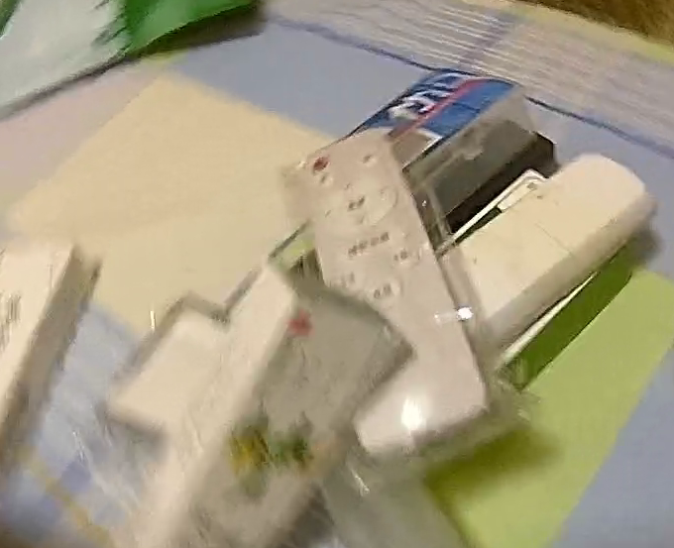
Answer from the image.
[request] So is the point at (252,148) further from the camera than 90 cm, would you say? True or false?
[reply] False.
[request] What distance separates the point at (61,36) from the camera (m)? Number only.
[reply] 0.463
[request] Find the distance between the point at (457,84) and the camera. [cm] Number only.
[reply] 32.2
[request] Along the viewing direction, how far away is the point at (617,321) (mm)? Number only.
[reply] 282
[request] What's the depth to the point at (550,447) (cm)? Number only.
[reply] 25.5
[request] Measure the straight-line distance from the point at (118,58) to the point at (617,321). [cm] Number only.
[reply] 37.3
